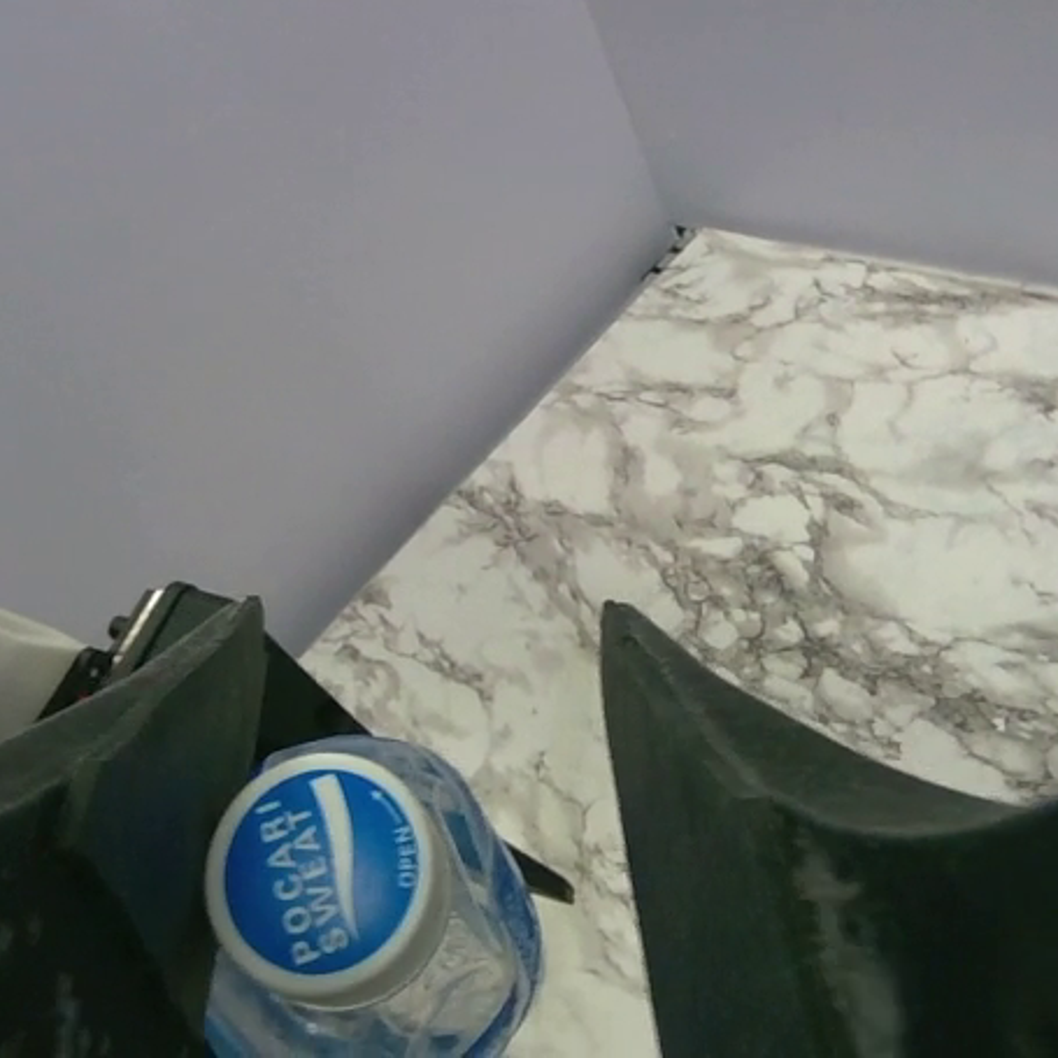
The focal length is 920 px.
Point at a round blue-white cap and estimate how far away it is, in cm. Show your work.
Location: (329, 884)
Edges: (284, 760), (365, 1003)
Size in pixels = √((365 - 284)² + (1003 - 760)²) = 256 px
Physical size ≈ 3.0 cm
Distance from the camera = focal length × physical size / size in pixels = 920 × 3.0 / 256 = 10.8 cm
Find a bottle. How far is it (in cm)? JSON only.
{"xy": [368, 905], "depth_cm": 10.9}
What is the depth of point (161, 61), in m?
0.58
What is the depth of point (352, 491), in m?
0.80
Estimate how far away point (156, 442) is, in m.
0.67
